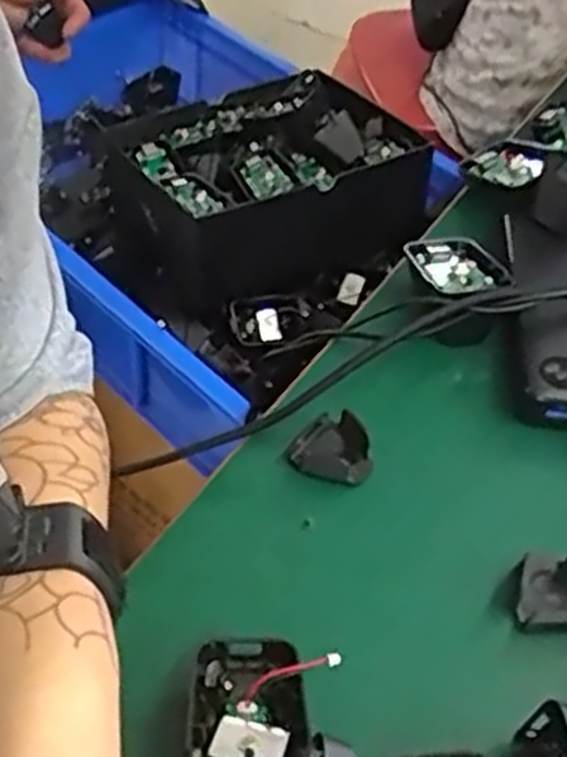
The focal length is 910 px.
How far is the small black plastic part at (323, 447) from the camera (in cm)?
45.4
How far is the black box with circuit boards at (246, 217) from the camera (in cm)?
84.6
